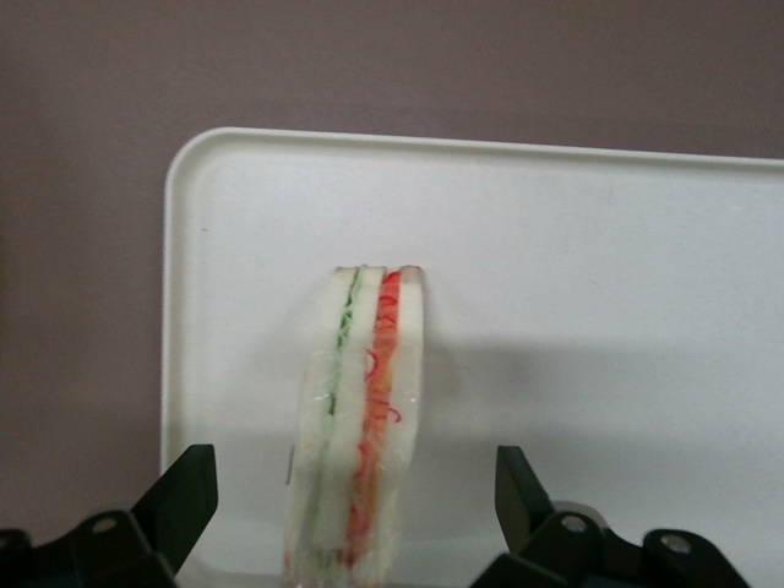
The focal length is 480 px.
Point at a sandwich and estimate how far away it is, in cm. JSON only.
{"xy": [363, 418], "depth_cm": 18.4}
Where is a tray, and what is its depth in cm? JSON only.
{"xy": [588, 271], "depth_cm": 25.5}
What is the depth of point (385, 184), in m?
0.25
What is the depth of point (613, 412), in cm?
26.1
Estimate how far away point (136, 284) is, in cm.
26.2
